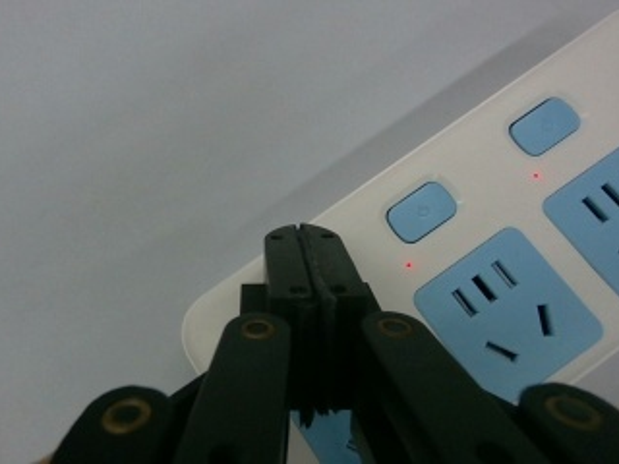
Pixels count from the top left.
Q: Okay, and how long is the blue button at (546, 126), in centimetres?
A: ~1.7 cm
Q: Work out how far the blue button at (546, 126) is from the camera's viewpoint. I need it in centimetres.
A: ~11.5 cm
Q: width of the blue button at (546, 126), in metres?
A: ~0.012 m
